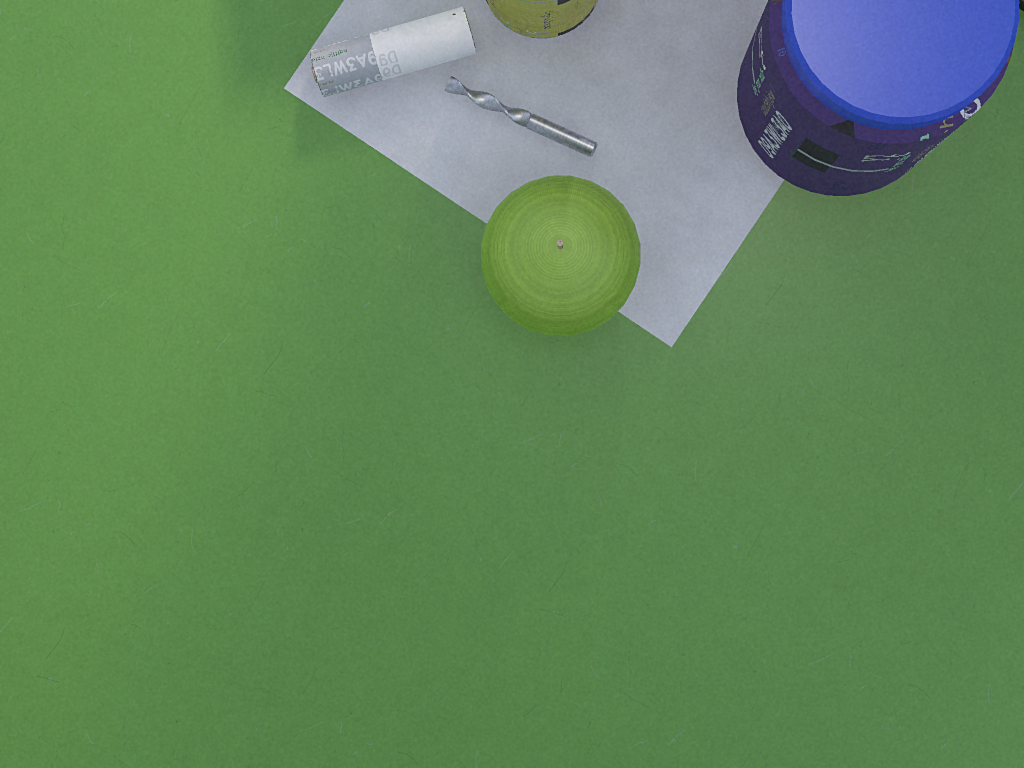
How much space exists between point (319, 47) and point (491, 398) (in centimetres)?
17.4

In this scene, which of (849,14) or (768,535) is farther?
(768,535)

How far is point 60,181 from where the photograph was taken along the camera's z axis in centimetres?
75.1

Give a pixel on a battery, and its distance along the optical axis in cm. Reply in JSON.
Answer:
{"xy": [392, 52], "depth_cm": 72.8}

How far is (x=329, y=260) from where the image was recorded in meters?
0.746

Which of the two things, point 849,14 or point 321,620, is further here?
point 321,620

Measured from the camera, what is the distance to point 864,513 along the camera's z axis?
0.732 meters

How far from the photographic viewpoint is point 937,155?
0.739 meters

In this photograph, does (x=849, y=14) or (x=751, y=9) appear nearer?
(x=849, y=14)

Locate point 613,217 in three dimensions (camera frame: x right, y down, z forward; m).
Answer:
(0.041, -0.068, 0.689)

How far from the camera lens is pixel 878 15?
59.7 centimetres

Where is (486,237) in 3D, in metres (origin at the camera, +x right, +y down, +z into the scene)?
(-0.011, -0.061, 0.700)

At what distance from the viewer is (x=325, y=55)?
0.730 m

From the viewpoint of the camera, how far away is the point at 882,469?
73.3 centimetres

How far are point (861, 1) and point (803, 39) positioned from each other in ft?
0.081

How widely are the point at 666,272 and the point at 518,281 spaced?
0.085 metres

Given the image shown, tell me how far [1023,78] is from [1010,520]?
193 mm

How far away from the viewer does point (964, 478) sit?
2.400 feet
